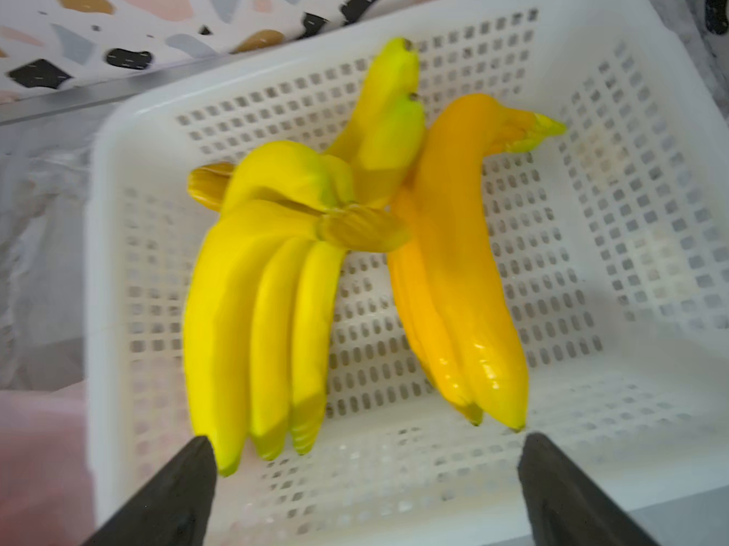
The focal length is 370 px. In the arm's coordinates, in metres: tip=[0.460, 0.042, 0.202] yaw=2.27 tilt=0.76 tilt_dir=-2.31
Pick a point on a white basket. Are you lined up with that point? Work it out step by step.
White basket: pixel (98, 317)
Going straight down, the gripper lands at: (402, 396)
Gap right in the picture ≈ -0.163 m
Gap up in the picture ≈ 0.043 m
Picture right, in the arm's axes = (cos(yaw), sin(yaw)) = (cos(2.27), sin(2.27)) = (-0.644, 0.765)
Picture up, in the arm's axes = (-sin(yaw), cos(yaw)) = (-0.765, -0.644)
Move = gap right × picture right + gap up × picture up = -0.163 × (-0.644, 0.765) + 0.043 × (-0.765, -0.644) = (0.072, -0.152) m
Goal = tip + move = (0.460, 0.042) + (0.072, -0.152) = (0.532, -0.110) m
Length of the move = √(0.072² + (-0.152)²) = 0.168 m
Lined up (within 0.02 m)? 0.168 ≥ 0.02, so no
